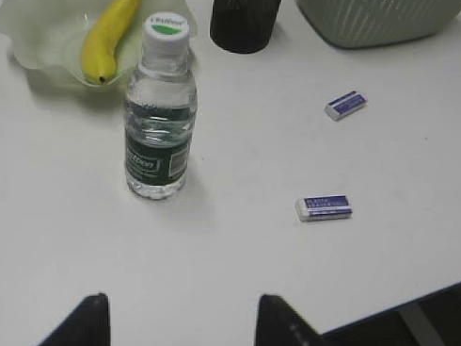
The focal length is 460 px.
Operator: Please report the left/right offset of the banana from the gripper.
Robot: left by 75mm
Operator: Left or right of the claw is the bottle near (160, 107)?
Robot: left
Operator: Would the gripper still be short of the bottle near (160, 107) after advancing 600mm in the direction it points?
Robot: no
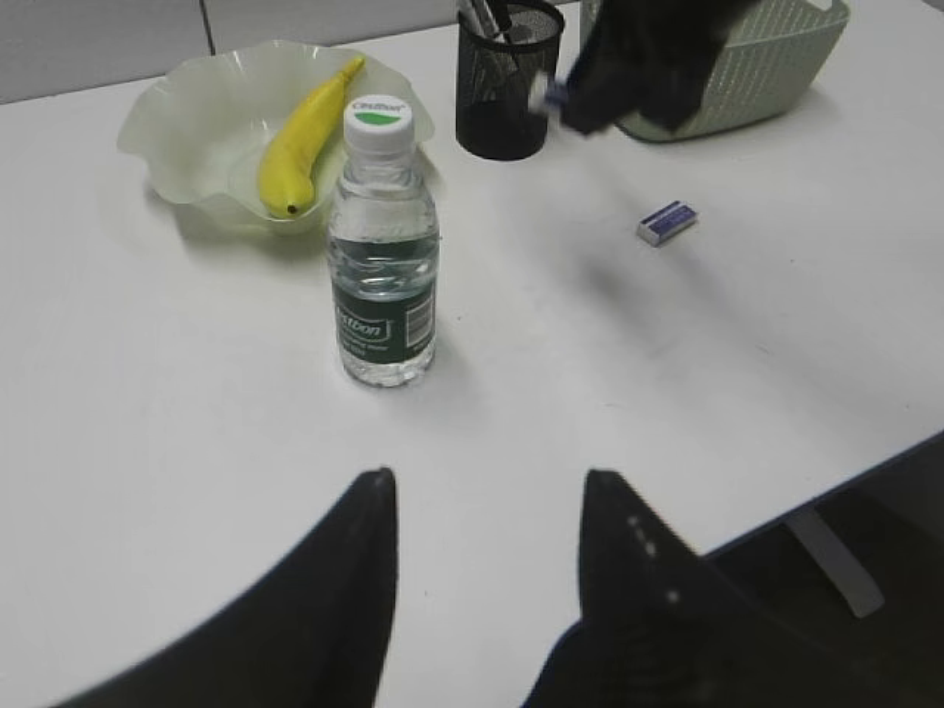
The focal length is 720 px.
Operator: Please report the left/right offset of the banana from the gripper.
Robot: left by 126mm
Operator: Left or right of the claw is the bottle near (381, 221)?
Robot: left
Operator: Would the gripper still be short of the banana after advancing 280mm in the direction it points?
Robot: yes
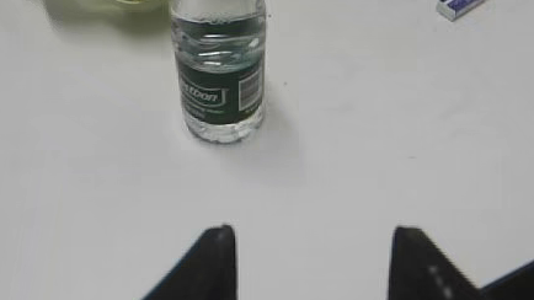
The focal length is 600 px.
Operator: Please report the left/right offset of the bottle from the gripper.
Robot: left by 49mm
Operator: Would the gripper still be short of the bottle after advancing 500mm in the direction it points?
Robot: no
